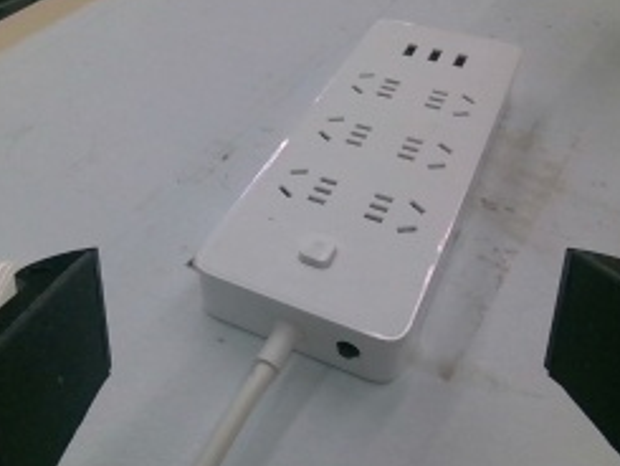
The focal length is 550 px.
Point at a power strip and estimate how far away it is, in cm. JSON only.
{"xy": [320, 254], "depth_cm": 20.8}
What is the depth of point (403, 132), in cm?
25.6
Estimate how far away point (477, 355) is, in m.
0.212
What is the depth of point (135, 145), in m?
0.307
